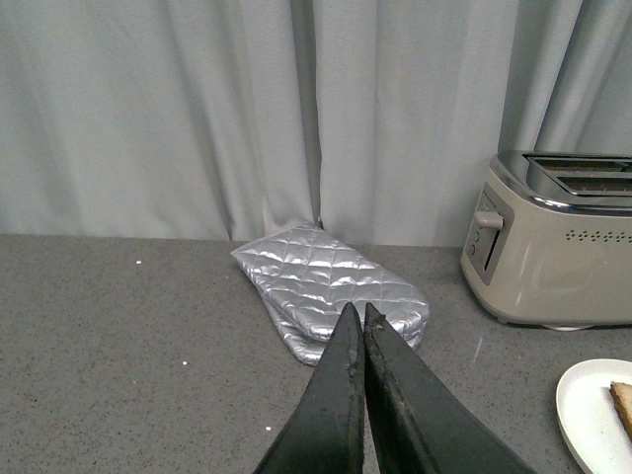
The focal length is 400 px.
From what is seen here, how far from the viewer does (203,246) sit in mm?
651

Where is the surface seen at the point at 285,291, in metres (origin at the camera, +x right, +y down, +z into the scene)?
(-0.037, 0.062, 0.500)

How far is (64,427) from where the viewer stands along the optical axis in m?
0.375

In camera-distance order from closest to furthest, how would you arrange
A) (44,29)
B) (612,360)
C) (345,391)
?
(345,391)
(612,360)
(44,29)

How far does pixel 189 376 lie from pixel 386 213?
381 millimetres

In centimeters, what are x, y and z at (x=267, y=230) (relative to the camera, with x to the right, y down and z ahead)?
(-8.1, -2.0, 66.4)

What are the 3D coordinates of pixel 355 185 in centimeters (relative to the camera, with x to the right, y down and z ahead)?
(6.0, -8.7, 59.5)

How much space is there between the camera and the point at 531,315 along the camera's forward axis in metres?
0.486

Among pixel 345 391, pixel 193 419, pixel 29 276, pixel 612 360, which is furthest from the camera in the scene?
pixel 29 276

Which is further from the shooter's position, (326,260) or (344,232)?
(344,232)

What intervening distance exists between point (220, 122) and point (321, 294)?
0.287m

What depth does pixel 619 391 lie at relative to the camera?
41.4cm

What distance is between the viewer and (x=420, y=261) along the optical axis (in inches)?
24.84

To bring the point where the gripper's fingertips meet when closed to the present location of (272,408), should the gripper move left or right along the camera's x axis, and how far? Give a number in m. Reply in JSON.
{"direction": "left", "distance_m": 0.054}

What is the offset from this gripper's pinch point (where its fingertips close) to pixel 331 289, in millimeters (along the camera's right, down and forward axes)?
(10, 43, 417)

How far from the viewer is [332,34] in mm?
477

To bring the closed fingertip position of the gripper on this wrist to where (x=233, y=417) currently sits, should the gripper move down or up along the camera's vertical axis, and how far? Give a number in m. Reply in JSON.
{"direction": "down", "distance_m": 0.155}

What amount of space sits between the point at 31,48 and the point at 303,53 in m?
0.357

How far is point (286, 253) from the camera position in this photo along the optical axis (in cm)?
57.5

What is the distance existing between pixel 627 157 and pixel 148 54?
0.659 metres

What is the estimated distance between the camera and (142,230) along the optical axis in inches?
26.19

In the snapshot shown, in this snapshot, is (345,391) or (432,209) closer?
(345,391)

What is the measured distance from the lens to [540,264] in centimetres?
44.6

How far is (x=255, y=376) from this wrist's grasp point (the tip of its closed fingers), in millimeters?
363

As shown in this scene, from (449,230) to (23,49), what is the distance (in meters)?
0.660

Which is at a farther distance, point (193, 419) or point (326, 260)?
point (326, 260)

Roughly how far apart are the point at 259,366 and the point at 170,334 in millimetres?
124
